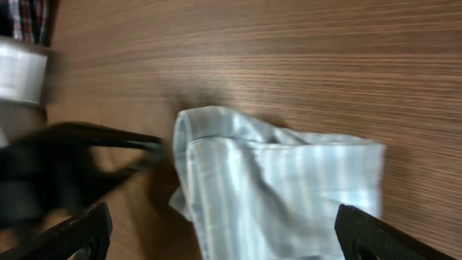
Input: Question for the scene: gripper goes 30 mm ahead in its facing direction — is the cloth at pixel column 270, row 177 still beyond it? (yes/no)
Output: yes
Input: What's the horizontal offset of the cloth at pixel column 270, row 177 from the tool tip in this view?
Output: 25 mm to the right to line up with the cloth at pixel column 270, row 177.
